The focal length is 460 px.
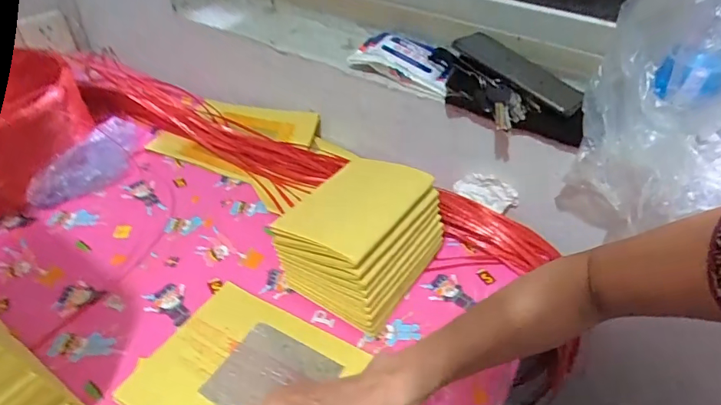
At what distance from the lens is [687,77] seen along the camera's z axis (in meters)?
0.448

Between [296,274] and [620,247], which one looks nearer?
[620,247]

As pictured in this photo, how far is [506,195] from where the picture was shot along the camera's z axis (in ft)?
1.955

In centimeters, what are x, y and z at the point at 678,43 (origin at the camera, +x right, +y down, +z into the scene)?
(30.1, -15.1, 43.7)

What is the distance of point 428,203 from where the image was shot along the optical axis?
0.500 meters

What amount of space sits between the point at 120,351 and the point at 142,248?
0.481 ft

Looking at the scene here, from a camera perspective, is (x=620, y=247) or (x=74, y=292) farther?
(x=74, y=292)

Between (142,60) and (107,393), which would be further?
(142,60)

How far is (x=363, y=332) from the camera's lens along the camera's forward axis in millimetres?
486

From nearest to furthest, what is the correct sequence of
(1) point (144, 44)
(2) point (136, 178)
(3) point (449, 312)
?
(3) point (449, 312) < (2) point (136, 178) < (1) point (144, 44)

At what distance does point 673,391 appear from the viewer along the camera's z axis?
2.076ft

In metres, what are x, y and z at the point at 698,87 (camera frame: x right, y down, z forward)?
(0.329, -0.113, 0.449)

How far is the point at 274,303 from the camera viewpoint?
510 mm

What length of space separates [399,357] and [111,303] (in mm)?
345

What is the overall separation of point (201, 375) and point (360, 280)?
17.7 centimetres

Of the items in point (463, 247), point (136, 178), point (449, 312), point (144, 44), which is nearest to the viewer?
point (449, 312)

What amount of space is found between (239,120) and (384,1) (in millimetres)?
304

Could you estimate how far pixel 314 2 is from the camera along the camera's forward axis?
804 mm

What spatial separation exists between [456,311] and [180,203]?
39.5 cm

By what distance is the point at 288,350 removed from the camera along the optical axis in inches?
18.14

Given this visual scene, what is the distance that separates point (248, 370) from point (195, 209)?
10.42 inches

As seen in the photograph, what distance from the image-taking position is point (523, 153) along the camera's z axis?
1.828 ft

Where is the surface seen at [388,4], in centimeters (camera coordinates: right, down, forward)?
(4.4, -31.2, 72.5)
